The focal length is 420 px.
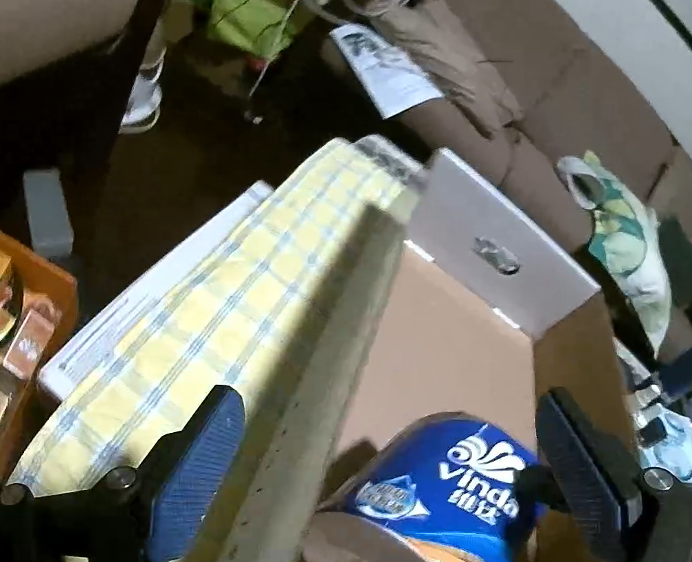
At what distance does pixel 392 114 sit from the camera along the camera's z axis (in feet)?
3.05

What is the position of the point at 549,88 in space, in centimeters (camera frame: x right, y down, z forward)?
(74.8, -72.9, 133.2)

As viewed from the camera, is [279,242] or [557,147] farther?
[557,147]

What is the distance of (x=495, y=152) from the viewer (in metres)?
1.01

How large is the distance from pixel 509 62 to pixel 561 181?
55.5 centimetres

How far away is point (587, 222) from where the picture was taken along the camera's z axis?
1.07m

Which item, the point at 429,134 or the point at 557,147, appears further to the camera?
the point at 557,147

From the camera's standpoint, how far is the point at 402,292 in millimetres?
394

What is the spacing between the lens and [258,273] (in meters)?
0.31

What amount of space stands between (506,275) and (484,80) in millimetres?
828

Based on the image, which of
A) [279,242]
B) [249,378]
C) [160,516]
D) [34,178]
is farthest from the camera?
[34,178]

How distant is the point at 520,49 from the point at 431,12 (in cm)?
42.6

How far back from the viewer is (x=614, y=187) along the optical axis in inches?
43.42

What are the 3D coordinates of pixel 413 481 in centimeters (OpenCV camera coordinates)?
(2.6, 8.2, 15.7)

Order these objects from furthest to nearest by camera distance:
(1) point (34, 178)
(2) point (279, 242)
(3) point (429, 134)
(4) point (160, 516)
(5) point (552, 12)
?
(5) point (552, 12) → (3) point (429, 134) → (1) point (34, 178) → (2) point (279, 242) → (4) point (160, 516)

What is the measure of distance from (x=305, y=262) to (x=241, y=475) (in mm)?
182

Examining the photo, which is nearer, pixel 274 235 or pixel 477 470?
pixel 477 470

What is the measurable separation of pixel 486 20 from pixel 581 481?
5.172 ft

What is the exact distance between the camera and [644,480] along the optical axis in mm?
64

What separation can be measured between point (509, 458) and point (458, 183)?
308 millimetres

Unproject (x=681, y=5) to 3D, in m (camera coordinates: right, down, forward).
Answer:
(1.297, -1.119, 0.996)

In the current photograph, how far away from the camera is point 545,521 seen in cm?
28.4

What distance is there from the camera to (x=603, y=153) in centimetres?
136.4
